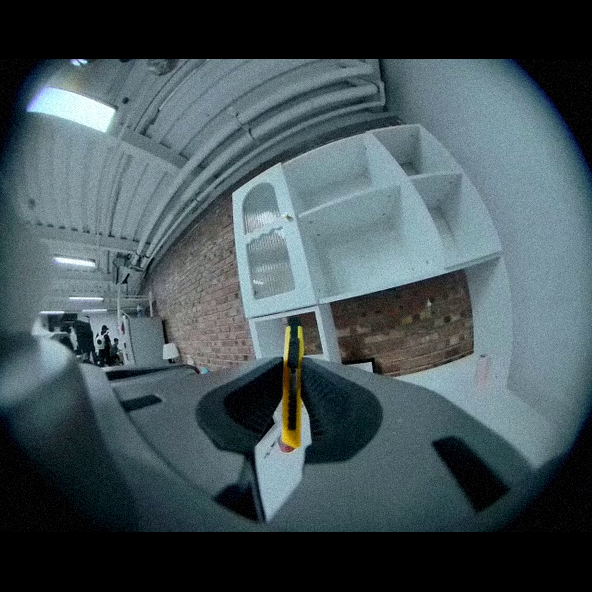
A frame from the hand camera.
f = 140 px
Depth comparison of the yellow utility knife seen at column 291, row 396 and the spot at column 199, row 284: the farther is the spot at column 199, row 284.
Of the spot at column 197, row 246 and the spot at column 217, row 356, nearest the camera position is the spot at column 217, row 356.
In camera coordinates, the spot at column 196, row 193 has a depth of 109.5 centimetres.
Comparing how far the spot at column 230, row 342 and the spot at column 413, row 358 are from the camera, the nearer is the spot at column 413, row 358.
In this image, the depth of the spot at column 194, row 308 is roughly 124.4 centimetres.
